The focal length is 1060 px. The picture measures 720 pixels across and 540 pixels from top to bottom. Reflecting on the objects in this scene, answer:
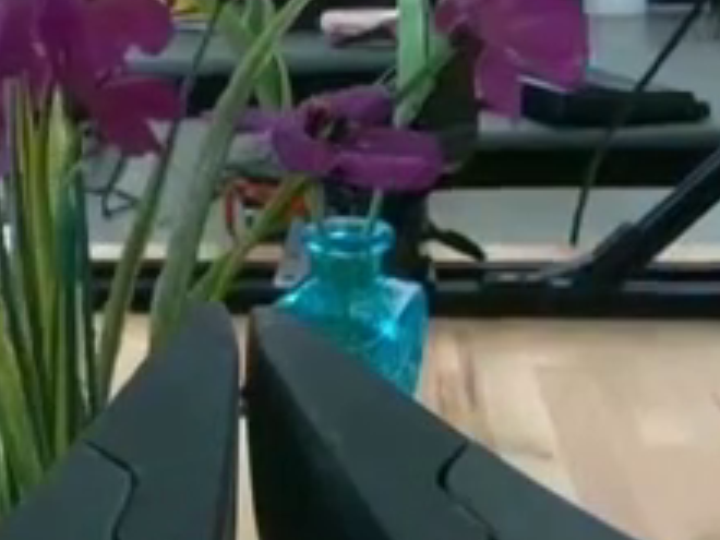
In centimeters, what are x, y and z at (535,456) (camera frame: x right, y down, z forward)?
(8.5, 9.4, 58.2)

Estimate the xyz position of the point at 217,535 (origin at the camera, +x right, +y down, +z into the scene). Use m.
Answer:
(-0.009, 0.016, 0.064)

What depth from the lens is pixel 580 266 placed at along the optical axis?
2.540ft

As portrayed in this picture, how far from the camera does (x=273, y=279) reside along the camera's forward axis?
0.775 m

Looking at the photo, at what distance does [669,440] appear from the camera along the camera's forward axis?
60.4 cm

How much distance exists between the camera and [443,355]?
0.703 meters

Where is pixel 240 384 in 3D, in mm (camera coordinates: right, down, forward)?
(-10, 10, 90)

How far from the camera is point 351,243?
1.831 feet

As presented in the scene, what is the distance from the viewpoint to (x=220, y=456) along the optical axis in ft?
0.240

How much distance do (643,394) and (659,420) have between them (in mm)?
32

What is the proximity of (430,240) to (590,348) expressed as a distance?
146 mm

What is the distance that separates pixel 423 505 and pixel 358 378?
0.022 metres

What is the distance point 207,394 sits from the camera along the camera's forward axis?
8.4cm

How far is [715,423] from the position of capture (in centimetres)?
62.2

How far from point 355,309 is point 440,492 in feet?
1.580

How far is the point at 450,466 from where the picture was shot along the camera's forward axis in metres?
0.075
